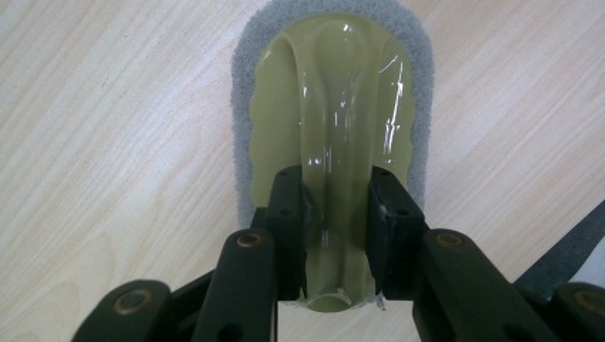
| the point at (22, 146) camera distance | 0.173 metres |
| lens-to-point at (545, 52) distance | 0.191 metres |
| Euclidean the point at (274, 52)–the point at (166, 44) | 0.094 metres |
| depth to the point at (52, 158) | 0.176 metres |
| the point at (191, 106) z-depth | 0.176 metres |
| the point at (166, 44) observed depth | 0.166 metres |
| estimated 3D distance, the point at (170, 74) to the point at (191, 106) | 0.020 metres |
